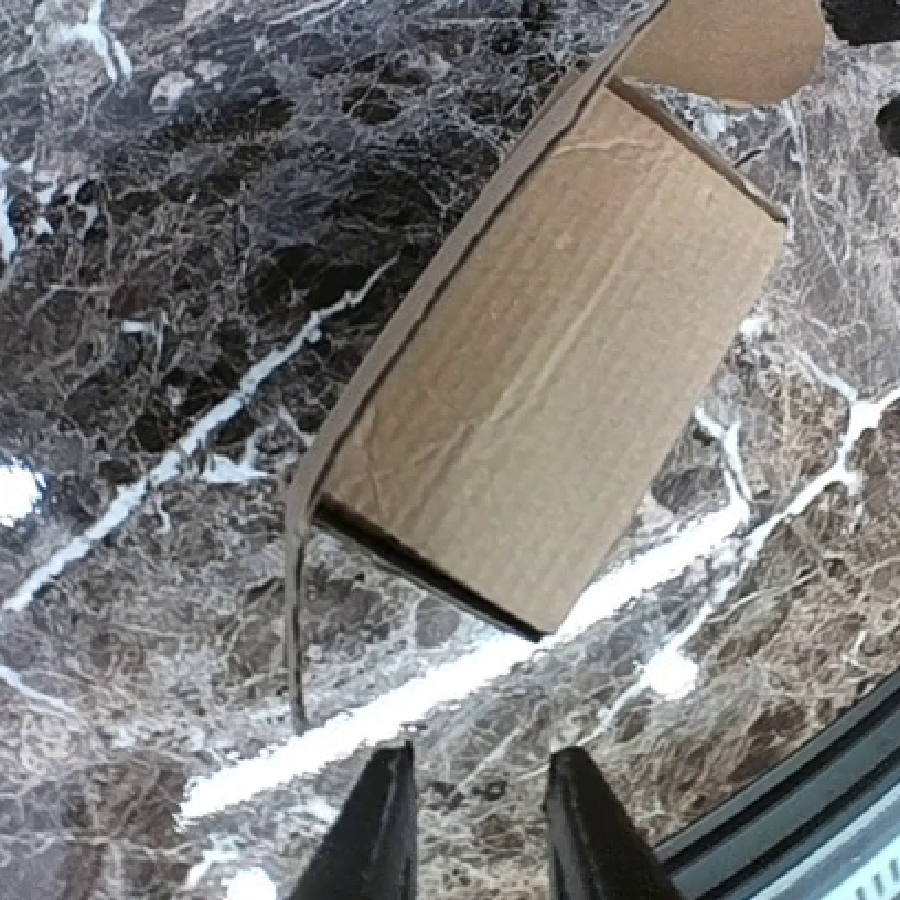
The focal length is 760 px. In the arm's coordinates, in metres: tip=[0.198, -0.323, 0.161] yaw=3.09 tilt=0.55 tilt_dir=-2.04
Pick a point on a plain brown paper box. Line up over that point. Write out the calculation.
Plain brown paper box: pixel (497, 440)
Going straight down, the gripper lands at: (373, 585)
Offset right in the picture ≈ 0.015 m
Offset up in the picture ≈ 0.047 m
Picture right, in the arm's axes = (cos(yaw), sin(yaw)) = (cos(3.09), sin(3.09)) = (-0.999, 0.052)
Picture up, in the arm's axes = (-sin(yaw), cos(yaw)) = (-0.052, -0.999)
Move = offset right * picture right + offset up * picture up = 0.015 * (-0.999, 0.052) + 0.047 * (-0.052, -0.999) = (-0.017, -0.046) m
Target = tip + move = (0.198, -0.323) + (-0.017, -0.046) = (0.181, -0.369) m
Length of the move = sqrt((-0.017)^2 + (-0.046)^2) = 0.049 m
Lined up before the move (within 0.02 m)? 0.049 >= 0.02, so no
